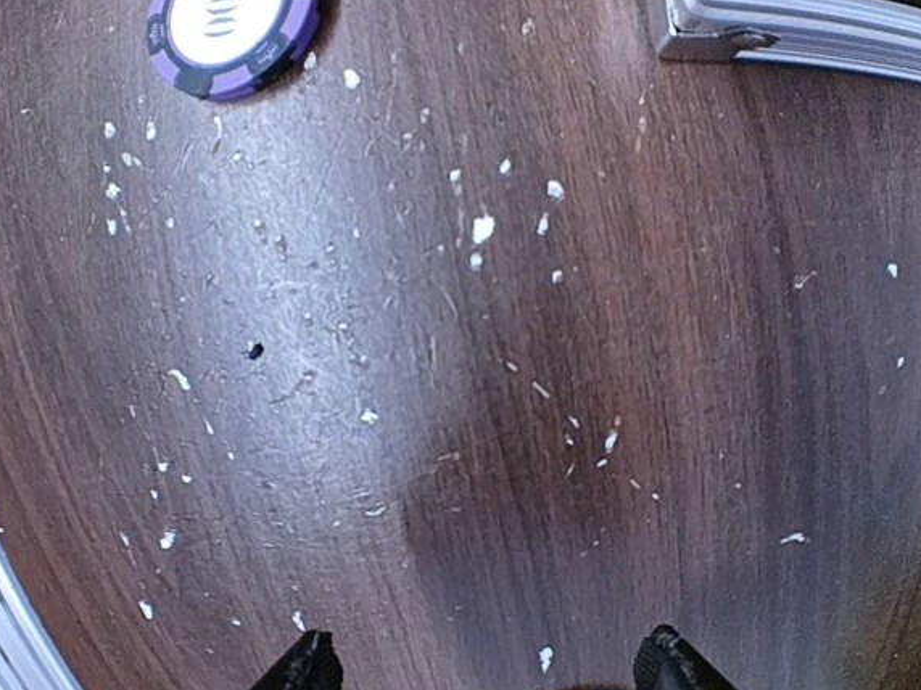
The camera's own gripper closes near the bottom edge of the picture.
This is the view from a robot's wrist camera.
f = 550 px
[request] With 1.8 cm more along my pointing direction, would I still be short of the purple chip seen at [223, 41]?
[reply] yep
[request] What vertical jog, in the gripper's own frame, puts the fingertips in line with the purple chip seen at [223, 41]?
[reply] up 11.1 cm
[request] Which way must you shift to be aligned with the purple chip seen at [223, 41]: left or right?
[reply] left
